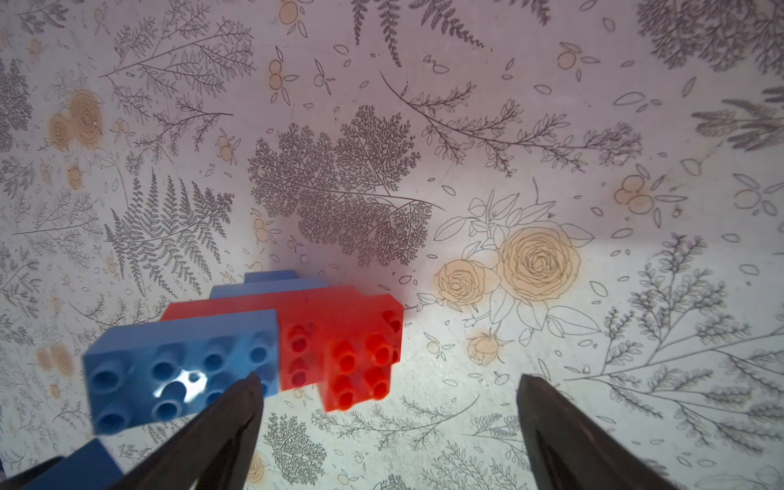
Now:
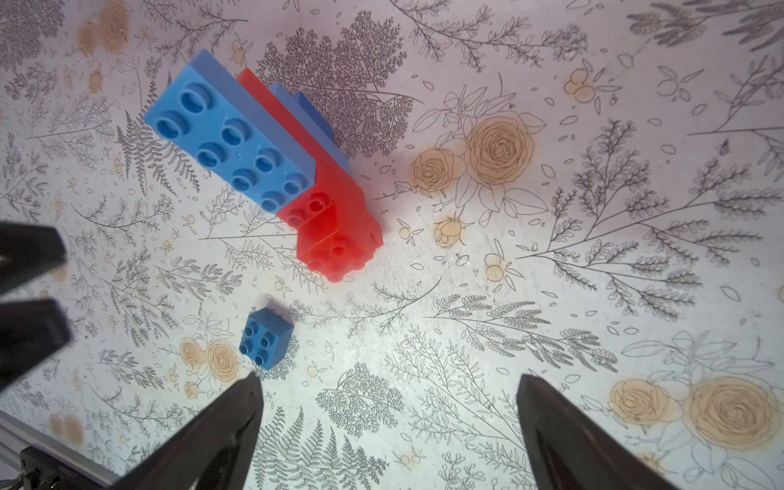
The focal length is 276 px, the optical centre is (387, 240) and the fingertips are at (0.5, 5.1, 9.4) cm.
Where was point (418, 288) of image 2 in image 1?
[453, 405]
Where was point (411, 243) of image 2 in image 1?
[442, 358]
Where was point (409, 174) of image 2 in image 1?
[433, 285]
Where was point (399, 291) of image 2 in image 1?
[431, 407]
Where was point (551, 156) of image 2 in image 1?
[602, 272]
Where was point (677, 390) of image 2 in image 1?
out of view
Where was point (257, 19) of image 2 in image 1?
[242, 113]
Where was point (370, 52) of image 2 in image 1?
[377, 152]
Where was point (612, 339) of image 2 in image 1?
[683, 470]
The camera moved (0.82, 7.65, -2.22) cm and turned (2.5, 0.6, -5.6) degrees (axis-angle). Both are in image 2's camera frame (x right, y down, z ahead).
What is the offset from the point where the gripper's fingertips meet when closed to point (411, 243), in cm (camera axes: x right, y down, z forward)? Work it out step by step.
Match in image 1: (442, 358)
Lens distortion: small
Without the rotation = (442, 358) rotated by (-2.5, -0.6, 5.6) degrees = (428, 377)
Shift in y = 377 − 243 = 134 px
Pixels from centre = 377 − 240 = 137 px
Depth = (focal length × move down − pixels from centre × move ahead) ÷ shift = (276 × 7.65 − 137 × (-2.22)) ÷ 134 = (2111.4 − (-304.14)) ÷ 134 = 2415.54 ÷ 134 = 18.0 cm
Right of the camera = (x − centre x) × depth ÷ focal length = (411 − 387) × 18.0 ÷ 276 = 1.6 cm
Down from the camera = (y − centre y) × depth ÷ focal length = (243 − 240) × 18.0 ÷ 276 = 0.2 cm
From the fingertips = (right, down, depth) − fingertips = (1.6, 0.2, 18.0) − (0.5, 5.1, 9.4) = (1.1, -4.9, 8.6) cm
Between the fingers? no
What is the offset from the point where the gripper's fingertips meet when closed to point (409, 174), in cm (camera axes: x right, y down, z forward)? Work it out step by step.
Match in image 1: (433, 285)
Lens distortion: small
Without the rotation = (433, 285) rotated by (-2.5, -0.6, 5.6) degrees = (425, 302)
Shift in y = 302 − 174 = 128 px
Pixels from centre = 302 − 240 = 62 px
Depth = (focal length × move down − pixels from centre × move ahead) ÷ shift = (276 × 7.65 − 62 × (-2.22)) ÷ 128 = (2111.4 − (-137.64)) ÷ 128 = 2249.04 ÷ 128 = 17.6 cm
Right of the camera ≈ 1.4 cm
Down from the camera ≈ -4.0 cm
From the fingertips = (right, down, depth) − fingertips = (1.4, -4.0, 17.6) − (0.5, 5.1, 9.4) = (0.9, -9.1, 8.2) cm
Between the fingers? no
